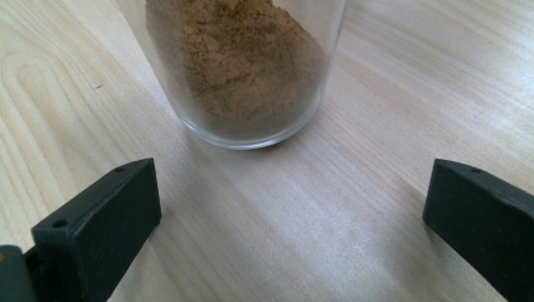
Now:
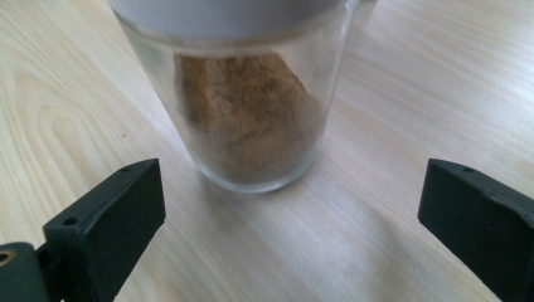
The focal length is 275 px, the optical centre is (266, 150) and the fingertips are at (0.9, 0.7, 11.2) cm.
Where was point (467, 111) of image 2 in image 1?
[486, 72]
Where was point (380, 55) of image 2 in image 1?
[392, 9]
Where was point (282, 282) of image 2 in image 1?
[272, 250]
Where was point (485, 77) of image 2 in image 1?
[508, 36]
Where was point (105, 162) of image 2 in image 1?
[76, 115]
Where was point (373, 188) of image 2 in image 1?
[378, 150]
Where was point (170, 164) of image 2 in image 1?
[151, 119]
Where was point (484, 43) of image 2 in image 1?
out of view
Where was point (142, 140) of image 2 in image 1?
[120, 91]
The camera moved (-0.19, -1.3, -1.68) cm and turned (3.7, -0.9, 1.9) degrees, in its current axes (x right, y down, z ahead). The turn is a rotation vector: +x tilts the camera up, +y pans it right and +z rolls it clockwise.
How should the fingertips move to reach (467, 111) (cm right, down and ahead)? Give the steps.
In image 1: (486, 72)
Lens distortion: small
Corrected for the turn = (486, 72) rotated by (-3.7, 0.9, -1.9) degrees = (487, 83)
Shift in y = 83 - 111 = -28 px
Pixels from centre = 83 - 150 = -67 px
Depth = (focal length * move down - pixels from centre * move ahead) / shift = (275 * (-1.3) - (-67) * (-1.68)) / (-28) = (-357.5 - 112.56) / (-28) = -470.06 / (-28) = 16.8 cm
Right of the camera ≈ 12.5 cm
Down from the camera ≈ -2.4 cm
From the fingertips = (right, down, depth) - fingertips = (12.5, -2.4, 16.8) - (0.9, 0.7, 11.2) = (11.6, -3.1, 5.6) cm
Would closing now pinch that exact spot? no
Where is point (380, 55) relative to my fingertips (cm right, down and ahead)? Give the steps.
In image 1: (392, 9)
Lens distortion: small
Corrected for the turn = (392, 9) rotated by (-3.7, 0.9, -1.9) degrees = (389, 26)
Shift in y = 26 - 55 = -29 px
Pixels from centre = 26 - 150 = -124 px
Depth = (focal length * move down - pixels from centre * move ahead) / shift = (275 * (-1.3) - (-124) * (-1.68)) / (-29) = (-357.5 - 208.32) / (-29) = -565.82 / (-29) = 19.5 cm
Right of the camera = (x - centre x) * depth / focal length = (380 - 266) * 19.5 / 275 = 8.1 cm
Down from the camera = (y - centre y) * depth / focal length = (55 - 150) * 19.5 / 275 = -6.7 cm
From the fingertips = (right, down, depth) - fingertips = (8.1, -6.7, 19.5) - (0.9, 0.7, 11.2) = (7.2, -7.4, 8.3) cm
Would closing now pinch that exact spot? no
